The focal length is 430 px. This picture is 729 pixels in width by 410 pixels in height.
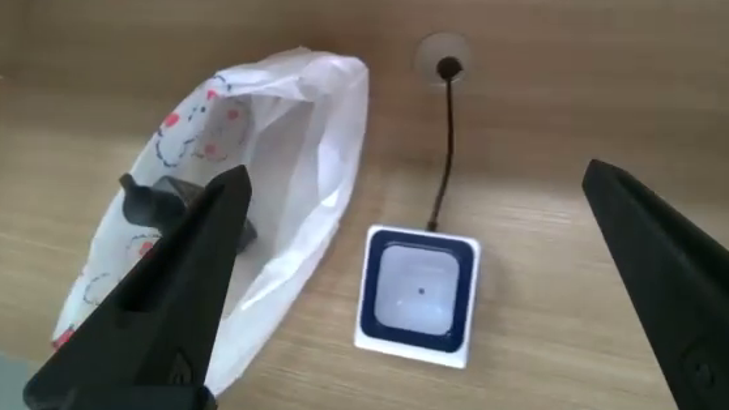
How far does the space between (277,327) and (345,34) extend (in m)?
0.32

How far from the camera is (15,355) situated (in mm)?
493

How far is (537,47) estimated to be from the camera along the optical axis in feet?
1.35

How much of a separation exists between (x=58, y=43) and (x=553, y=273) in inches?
26.02

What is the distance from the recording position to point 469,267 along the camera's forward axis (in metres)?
0.33

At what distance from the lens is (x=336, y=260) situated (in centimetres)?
42.3

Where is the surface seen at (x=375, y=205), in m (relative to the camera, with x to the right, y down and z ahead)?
(0.011, 0.000, 0.423)

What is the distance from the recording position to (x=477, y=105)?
41.7 centimetres

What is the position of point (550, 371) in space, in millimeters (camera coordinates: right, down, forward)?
(158, 142, 358)

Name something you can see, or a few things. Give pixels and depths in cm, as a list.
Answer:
- bag [288, 182]: 44.3 cm
- scanner [420, 293]: 33.8 cm

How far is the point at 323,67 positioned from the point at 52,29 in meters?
0.44

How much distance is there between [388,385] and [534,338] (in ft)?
0.45

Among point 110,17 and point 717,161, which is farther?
point 110,17

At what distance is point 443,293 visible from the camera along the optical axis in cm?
33.3

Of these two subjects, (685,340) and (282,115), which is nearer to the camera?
(685,340)

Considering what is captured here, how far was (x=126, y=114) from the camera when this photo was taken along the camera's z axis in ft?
1.71

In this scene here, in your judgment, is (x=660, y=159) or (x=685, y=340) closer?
(x=685, y=340)

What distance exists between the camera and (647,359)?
342mm
